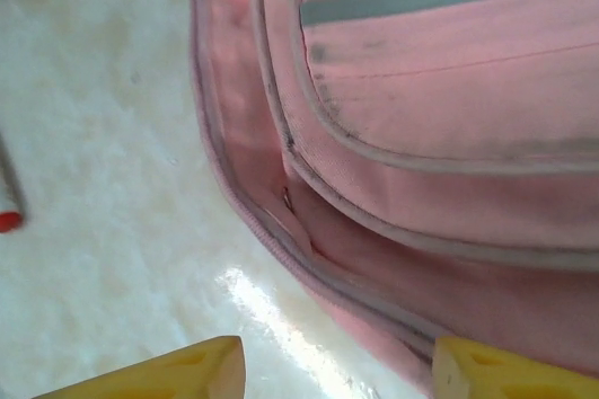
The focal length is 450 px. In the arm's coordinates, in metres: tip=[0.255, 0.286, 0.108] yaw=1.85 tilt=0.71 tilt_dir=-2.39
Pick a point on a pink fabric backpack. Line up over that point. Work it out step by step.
Pink fabric backpack: pixel (447, 103)
Spot straight below the gripper: (422, 313)
Gap right in the picture ≈ 0.021 m
Gap up in the picture ≈ 0.065 m
Picture right, in the arm's axes = (cos(yaw), sin(yaw)) = (cos(1.85), sin(1.85)) = (-0.276, 0.961)
Picture up, in the arm's axes = (-sin(yaw), cos(yaw)) = (-0.961, -0.276)
Move = gap right · picture right + gap up · picture up = 0.021 · (-0.276, 0.961) + 0.065 · (-0.961, -0.276) = (-0.068, 0.002) m
Target = tip + move = (0.255, 0.286) + (-0.068, 0.002) = (0.187, 0.288) m
Distance to move = √((-0.068)² + 0.002²) = 0.068 m
Already lined up (within 0.02 m)? 0.068 ≥ 0.02, so no
